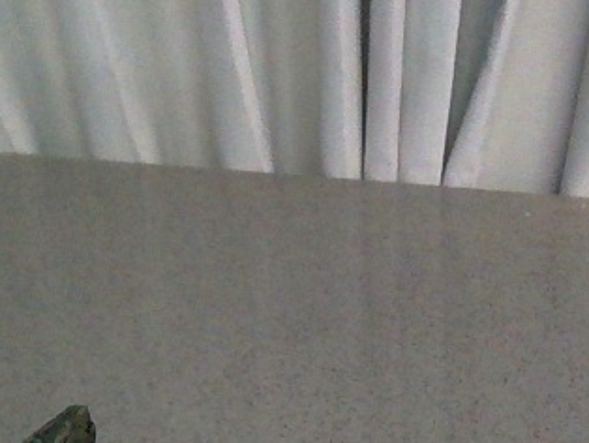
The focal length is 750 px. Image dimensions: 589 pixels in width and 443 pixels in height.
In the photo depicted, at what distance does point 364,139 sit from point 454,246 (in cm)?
14.6

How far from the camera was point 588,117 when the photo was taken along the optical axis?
0.591 meters

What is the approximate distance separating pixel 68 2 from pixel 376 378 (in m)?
0.455

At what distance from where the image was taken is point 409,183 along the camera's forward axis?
2.212 feet

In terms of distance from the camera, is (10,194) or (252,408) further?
(10,194)

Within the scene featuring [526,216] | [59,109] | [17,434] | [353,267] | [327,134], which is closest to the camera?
[17,434]

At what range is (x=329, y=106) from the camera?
657 millimetres

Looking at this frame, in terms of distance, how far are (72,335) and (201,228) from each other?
0.517 ft

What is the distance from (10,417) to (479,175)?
420 millimetres

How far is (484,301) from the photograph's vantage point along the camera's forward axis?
51.0cm

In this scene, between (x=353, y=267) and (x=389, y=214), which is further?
(x=389, y=214)

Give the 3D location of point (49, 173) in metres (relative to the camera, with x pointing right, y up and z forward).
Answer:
(-0.235, 0.046, 0.741)

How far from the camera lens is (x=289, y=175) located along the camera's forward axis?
706 millimetres

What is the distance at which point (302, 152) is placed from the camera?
0.708 metres

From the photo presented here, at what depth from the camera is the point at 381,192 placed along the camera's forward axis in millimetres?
666

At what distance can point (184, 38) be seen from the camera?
69.0 centimetres

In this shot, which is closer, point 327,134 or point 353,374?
point 353,374

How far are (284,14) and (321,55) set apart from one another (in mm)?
49

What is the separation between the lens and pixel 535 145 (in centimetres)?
63.8

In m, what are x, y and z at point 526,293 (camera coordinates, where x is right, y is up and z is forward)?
(0.163, -0.051, 0.515)

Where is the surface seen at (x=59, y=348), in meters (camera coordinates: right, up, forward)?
(-0.154, -0.084, 0.498)

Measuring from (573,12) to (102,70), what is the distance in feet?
1.374

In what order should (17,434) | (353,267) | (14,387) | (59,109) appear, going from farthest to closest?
1. (59,109)
2. (353,267)
3. (14,387)
4. (17,434)
